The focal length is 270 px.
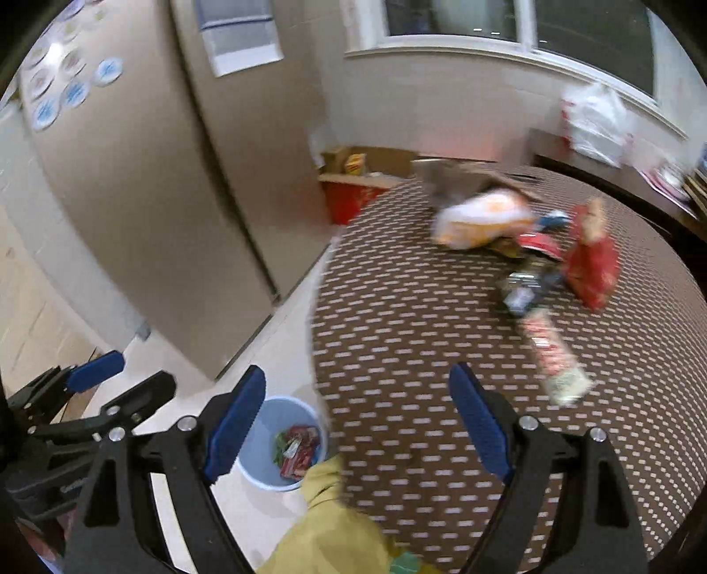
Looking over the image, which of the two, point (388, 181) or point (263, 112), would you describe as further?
point (388, 181)

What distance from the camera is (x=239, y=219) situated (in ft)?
2.736

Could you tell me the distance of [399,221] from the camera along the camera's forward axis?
288 mm

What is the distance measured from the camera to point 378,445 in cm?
14.6

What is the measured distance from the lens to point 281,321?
1.114 meters

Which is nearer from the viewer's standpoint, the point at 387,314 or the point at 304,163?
the point at 387,314

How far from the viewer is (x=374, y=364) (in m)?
0.182

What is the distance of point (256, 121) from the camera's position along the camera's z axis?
0.717m

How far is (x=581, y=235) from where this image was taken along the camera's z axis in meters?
0.158

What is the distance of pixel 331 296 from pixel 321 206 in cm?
108.1

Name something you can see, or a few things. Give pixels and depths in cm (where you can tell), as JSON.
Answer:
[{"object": "red bag", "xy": [592, 265]}, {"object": "white-orange bag", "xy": [482, 219], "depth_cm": 19.7}, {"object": "long pink wrapper", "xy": [553, 353], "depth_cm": 16.0}, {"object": "brown patterned tablecloth", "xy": [420, 331], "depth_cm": 19.4}]

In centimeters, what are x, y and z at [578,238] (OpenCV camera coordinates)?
(18.1, -4.7, 16.2)

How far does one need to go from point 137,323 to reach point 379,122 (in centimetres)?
167.9

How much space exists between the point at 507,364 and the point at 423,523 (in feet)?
0.390

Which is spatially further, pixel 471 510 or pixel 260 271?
pixel 260 271

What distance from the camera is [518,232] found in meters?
0.216

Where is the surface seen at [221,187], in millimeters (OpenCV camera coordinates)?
(-412, -337, 722)

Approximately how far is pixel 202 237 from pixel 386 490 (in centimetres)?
81.9
